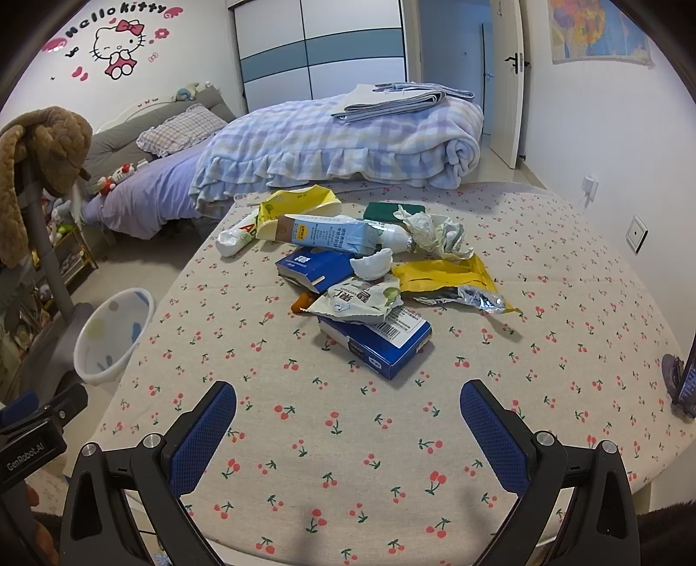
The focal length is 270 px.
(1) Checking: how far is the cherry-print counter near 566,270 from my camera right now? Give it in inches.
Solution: 12in
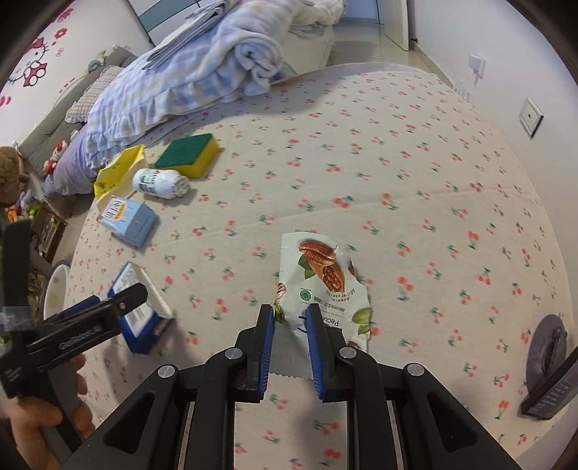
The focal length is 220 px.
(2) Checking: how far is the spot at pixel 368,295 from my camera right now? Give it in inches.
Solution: 6in
